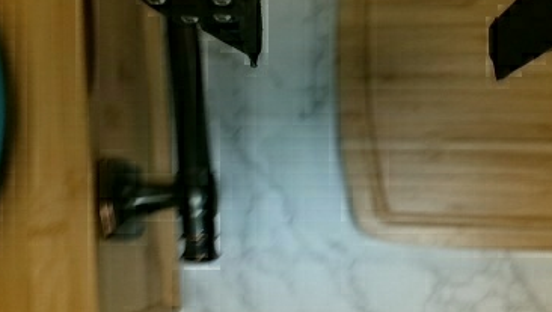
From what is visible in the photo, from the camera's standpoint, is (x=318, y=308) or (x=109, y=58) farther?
(x=318, y=308)

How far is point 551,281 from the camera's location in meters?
0.331

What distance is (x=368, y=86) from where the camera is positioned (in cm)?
35.0

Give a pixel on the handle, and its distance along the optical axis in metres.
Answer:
(189, 131), 0.290 metres

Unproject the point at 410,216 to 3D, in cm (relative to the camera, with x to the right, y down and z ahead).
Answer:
(9.7, 4.4, 33.5)

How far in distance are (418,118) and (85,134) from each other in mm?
226

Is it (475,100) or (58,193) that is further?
(475,100)

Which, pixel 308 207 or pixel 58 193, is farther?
pixel 308 207

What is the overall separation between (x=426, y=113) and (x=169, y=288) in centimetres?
23.2

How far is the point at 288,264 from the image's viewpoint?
1.183ft

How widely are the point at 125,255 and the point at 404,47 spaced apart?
246mm

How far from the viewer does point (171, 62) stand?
29.8cm

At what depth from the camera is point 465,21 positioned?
346mm

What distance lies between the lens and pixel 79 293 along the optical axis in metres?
0.246

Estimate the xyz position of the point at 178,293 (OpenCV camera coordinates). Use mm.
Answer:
(-75, 106, 362)

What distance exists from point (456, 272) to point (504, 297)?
0.121 feet

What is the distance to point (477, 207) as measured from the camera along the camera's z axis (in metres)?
0.329

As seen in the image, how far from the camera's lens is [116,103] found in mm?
307
